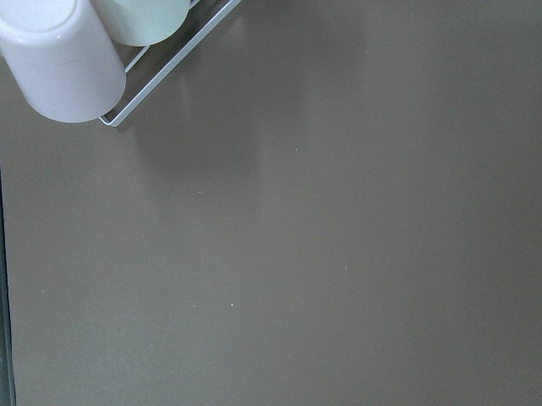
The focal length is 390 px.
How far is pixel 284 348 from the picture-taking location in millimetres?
389

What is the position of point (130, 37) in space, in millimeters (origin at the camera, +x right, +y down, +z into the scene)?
(-102, -122, 285)

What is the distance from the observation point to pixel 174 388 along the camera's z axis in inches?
15.70

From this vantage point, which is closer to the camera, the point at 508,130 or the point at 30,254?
the point at 508,130

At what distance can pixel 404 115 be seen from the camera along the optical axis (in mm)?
367

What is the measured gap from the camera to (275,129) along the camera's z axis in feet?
1.231

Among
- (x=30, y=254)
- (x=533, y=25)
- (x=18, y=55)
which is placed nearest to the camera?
(x=18, y=55)

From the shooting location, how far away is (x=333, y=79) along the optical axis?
369 millimetres

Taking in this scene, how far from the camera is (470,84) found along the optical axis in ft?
1.185

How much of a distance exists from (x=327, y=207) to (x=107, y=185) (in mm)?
217

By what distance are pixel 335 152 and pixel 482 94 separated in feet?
0.470

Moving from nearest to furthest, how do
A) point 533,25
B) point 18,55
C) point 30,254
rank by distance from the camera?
1. point 18,55
2. point 533,25
3. point 30,254

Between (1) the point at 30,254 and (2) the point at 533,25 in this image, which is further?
(1) the point at 30,254

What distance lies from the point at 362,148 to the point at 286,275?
142 millimetres

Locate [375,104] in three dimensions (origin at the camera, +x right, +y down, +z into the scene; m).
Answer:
(0.097, -0.094, 0.368)

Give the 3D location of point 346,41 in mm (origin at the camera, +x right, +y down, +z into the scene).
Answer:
(70, -152, 366)

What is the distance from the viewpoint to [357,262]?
1.243 feet

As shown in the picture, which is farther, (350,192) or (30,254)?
(30,254)

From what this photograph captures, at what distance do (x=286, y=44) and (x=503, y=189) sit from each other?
9.59 inches

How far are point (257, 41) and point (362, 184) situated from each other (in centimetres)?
16.8

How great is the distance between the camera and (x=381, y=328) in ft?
1.251

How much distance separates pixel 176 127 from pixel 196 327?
0.199 metres

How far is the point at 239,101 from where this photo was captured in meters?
0.376
